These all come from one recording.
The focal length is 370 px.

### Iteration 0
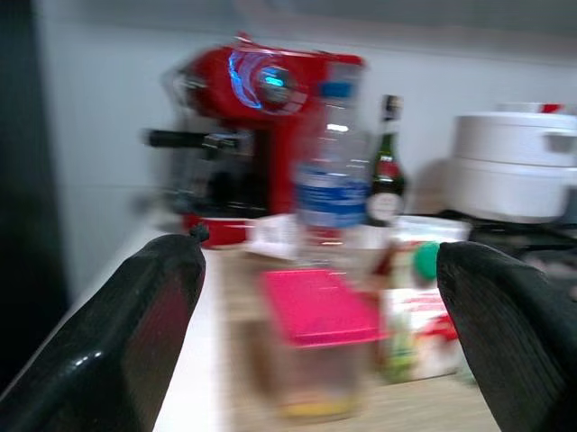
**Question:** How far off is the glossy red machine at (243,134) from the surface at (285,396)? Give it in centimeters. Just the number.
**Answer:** 38.0


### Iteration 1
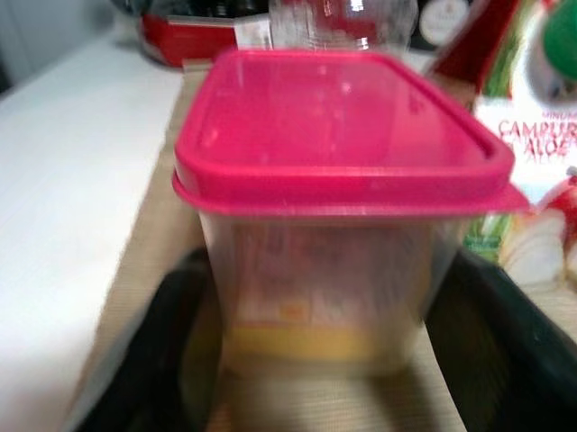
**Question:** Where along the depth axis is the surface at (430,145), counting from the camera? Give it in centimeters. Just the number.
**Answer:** 7.5

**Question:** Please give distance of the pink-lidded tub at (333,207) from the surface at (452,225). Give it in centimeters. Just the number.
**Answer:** 2.6

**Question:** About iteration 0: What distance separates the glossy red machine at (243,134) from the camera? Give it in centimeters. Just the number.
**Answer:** 52.8

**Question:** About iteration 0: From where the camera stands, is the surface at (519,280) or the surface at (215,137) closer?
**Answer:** surface at (519,280)

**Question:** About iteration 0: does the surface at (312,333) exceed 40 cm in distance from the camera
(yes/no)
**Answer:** no

